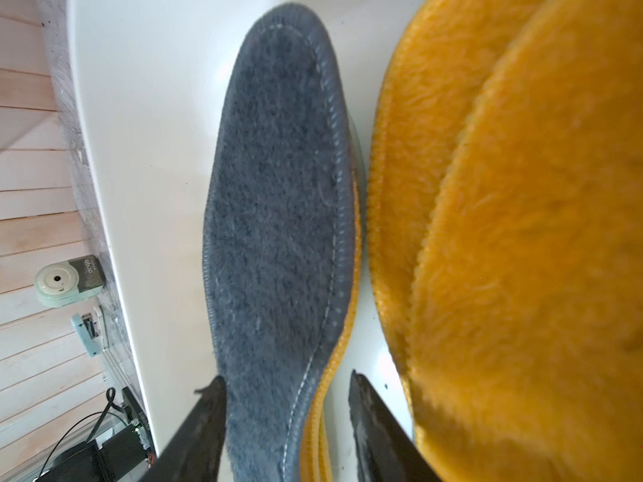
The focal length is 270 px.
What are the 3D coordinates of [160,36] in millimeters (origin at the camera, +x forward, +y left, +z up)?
(113, 73, 86)

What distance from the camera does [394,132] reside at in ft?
0.270

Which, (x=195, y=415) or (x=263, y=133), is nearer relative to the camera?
(x=195, y=415)

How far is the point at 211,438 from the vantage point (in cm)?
7.3

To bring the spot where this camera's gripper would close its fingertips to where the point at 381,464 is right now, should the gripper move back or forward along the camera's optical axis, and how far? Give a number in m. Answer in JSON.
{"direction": "back", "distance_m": 0.026}

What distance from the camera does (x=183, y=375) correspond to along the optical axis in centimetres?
17.1

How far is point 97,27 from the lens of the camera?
0.101m

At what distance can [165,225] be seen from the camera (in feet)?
0.502

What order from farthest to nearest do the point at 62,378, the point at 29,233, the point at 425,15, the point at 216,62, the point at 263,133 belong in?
the point at 62,378 > the point at 29,233 > the point at 216,62 > the point at 263,133 > the point at 425,15

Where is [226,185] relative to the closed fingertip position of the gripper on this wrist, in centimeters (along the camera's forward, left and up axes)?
(1.3, 2.9, 7.1)

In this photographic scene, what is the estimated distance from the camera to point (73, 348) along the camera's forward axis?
0.580 metres

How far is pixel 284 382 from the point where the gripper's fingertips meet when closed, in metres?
0.005

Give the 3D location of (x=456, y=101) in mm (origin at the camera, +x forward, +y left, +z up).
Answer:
(69, -32, 32)

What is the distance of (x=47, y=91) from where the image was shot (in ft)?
1.328

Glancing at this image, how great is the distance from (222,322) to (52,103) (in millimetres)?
575

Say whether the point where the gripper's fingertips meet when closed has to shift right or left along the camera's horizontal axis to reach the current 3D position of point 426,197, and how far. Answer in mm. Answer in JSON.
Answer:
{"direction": "right", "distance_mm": 40}

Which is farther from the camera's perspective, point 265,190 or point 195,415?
point 265,190

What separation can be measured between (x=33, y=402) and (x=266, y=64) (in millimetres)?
891

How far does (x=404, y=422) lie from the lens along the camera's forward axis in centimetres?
12.6

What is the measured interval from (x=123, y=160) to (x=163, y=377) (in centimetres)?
12.5

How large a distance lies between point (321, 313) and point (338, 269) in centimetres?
1.5

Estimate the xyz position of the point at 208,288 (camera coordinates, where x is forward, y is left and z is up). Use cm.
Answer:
(13.0, 5.7, -2.2)

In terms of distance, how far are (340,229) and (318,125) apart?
0.029 meters

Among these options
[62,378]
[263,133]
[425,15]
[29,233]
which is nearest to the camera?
[425,15]

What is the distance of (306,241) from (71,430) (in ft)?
3.207

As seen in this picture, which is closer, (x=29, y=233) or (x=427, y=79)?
(x=427, y=79)

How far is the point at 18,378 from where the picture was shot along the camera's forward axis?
511mm
